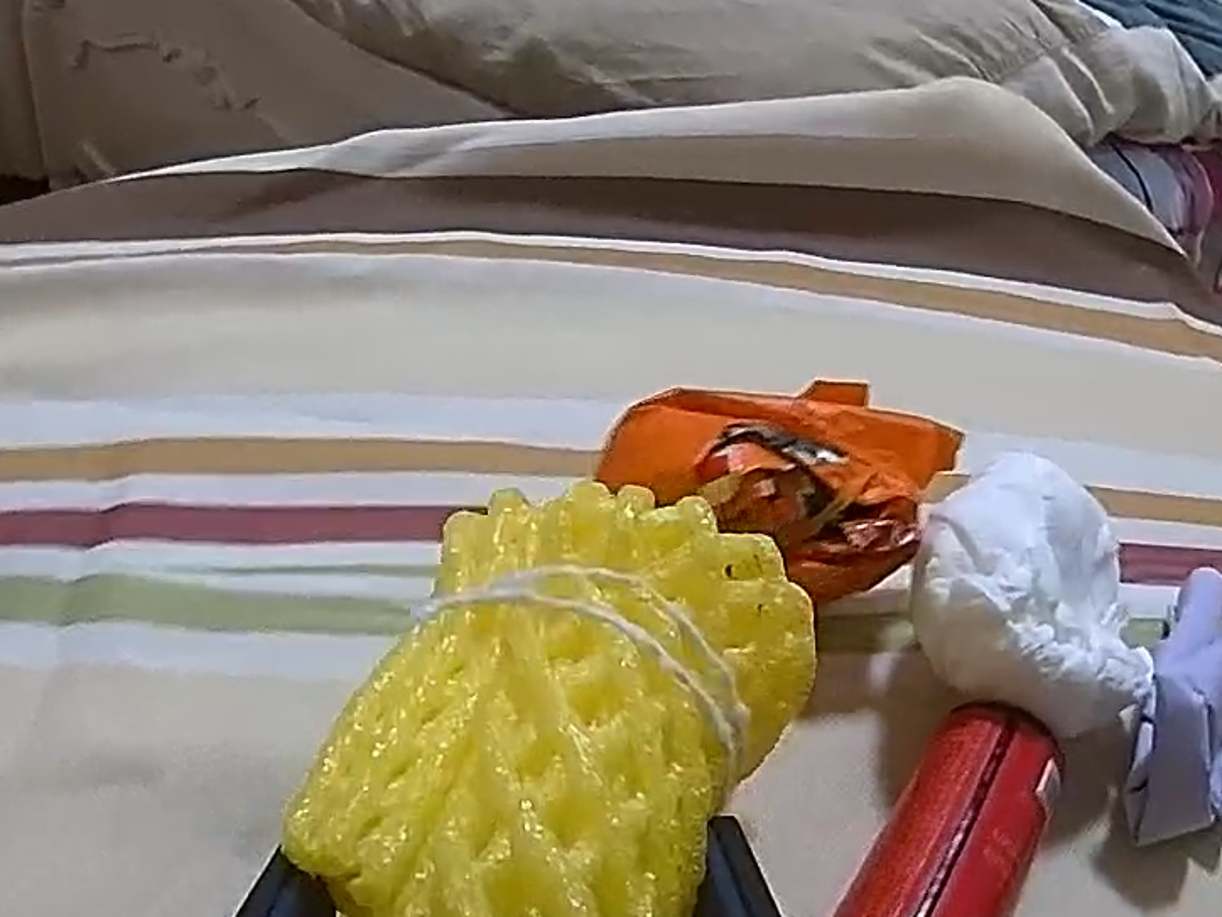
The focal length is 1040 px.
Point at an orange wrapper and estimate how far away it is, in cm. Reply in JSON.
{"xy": [824, 472], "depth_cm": 15.8}
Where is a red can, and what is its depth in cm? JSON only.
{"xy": [927, 906], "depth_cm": 12.2}
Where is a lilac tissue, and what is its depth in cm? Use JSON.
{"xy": [1189, 769], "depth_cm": 13.6}
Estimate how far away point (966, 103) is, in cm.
28.1
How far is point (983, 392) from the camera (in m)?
0.24
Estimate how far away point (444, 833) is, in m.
0.10
